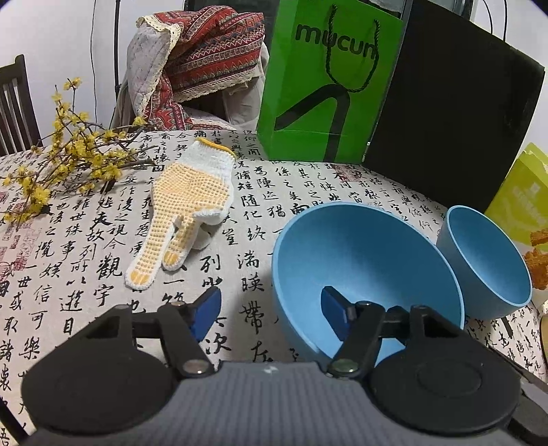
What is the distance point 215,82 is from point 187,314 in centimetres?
86.0

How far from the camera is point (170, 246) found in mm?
225

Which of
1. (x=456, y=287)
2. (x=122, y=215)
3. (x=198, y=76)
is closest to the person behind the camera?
(x=456, y=287)

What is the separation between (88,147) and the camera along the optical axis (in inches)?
10.27

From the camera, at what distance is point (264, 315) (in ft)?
0.670

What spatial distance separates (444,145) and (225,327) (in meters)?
0.412

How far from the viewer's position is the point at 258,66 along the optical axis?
0.819 meters

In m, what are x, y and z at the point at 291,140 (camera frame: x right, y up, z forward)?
(0.030, 0.134, 0.376)

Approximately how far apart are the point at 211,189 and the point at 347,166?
24.5 centimetres

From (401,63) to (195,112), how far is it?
774 millimetres

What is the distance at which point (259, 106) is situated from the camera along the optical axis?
94.7cm

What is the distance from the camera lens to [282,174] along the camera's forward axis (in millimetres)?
364

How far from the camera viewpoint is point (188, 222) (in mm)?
229

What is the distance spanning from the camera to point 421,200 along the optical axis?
0.386 metres

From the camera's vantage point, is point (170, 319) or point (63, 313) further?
point (63, 313)

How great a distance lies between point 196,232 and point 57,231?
0.182 m

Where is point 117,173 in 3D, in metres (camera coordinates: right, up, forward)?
(-0.188, 0.067, 0.268)

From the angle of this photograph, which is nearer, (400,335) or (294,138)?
(400,335)

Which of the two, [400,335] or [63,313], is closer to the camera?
[400,335]

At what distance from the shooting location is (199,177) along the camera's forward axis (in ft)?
0.980

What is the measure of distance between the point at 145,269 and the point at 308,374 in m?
0.199

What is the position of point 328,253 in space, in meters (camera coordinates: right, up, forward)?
(0.050, -0.022, 0.221)

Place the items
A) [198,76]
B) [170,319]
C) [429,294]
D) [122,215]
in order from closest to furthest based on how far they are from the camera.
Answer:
1. [170,319]
2. [429,294]
3. [122,215]
4. [198,76]
